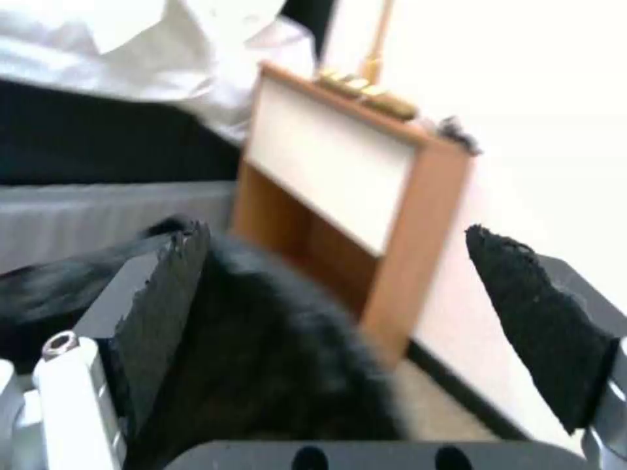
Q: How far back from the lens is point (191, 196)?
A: roughly 73.1 centimetres
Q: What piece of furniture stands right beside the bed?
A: A wooden nightstand
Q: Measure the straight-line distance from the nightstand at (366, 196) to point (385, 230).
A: roughly 5.4 centimetres
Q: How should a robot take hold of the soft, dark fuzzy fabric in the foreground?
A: Pinch a fold of it
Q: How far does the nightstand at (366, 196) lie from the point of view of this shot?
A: roughly 53.7 centimetres
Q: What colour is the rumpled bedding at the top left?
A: White
